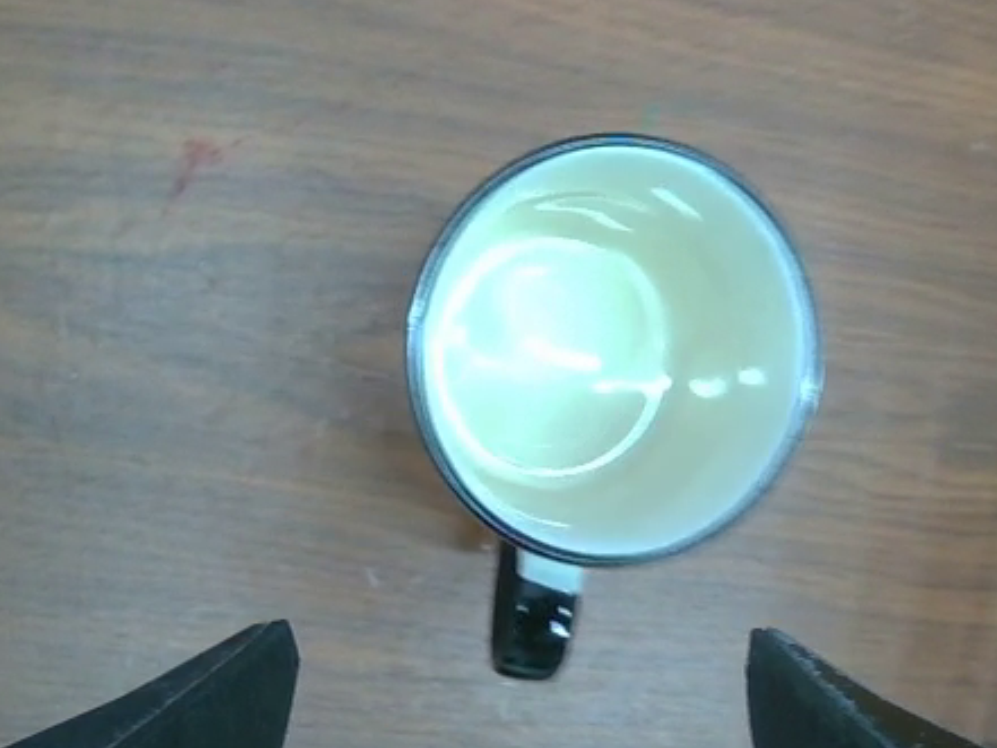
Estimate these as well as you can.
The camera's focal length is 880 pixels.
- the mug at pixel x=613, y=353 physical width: 3.4 in
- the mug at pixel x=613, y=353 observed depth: 10.3 in
